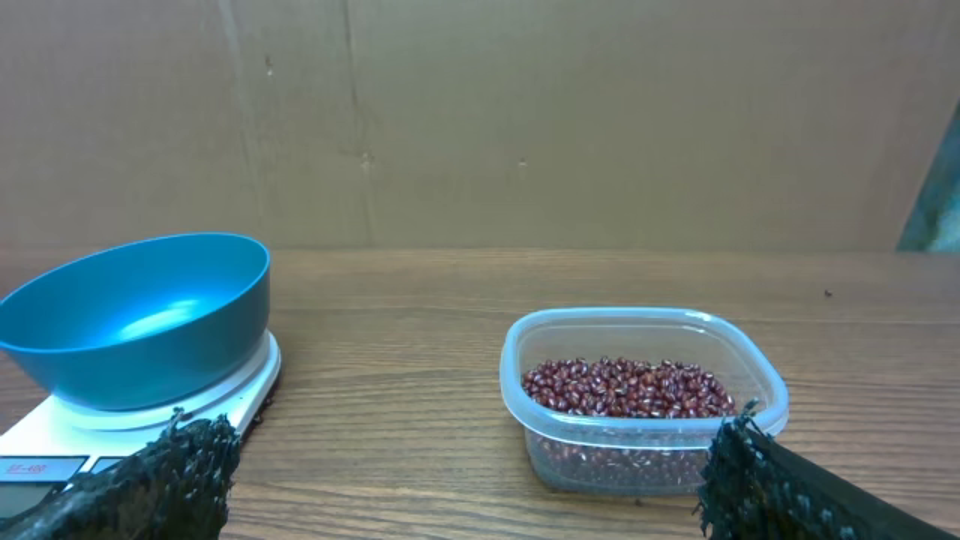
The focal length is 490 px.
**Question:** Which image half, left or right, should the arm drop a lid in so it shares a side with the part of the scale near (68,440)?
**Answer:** left

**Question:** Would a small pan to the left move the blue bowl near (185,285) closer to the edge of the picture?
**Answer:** no

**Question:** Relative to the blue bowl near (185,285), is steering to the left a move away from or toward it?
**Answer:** toward

